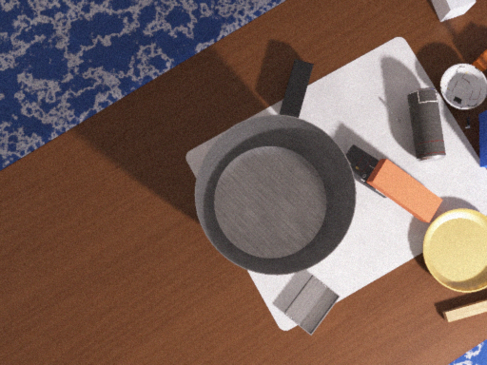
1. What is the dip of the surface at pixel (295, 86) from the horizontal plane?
0°.
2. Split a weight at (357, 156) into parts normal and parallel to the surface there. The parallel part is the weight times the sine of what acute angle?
0°.
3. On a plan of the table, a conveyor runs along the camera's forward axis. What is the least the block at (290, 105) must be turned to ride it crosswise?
74°.
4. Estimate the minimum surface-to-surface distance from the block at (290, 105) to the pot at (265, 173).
5.1 cm.
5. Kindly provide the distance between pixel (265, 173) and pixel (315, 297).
25.0 cm.
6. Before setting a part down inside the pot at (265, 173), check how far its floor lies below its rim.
15.9 cm.
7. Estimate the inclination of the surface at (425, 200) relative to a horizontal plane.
14°.
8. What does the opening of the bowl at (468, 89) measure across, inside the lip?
8.4 cm.
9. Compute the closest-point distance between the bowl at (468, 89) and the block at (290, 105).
24.3 cm.
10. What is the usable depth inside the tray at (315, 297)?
1.4 cm.
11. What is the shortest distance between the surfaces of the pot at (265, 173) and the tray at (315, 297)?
4.6 cm.
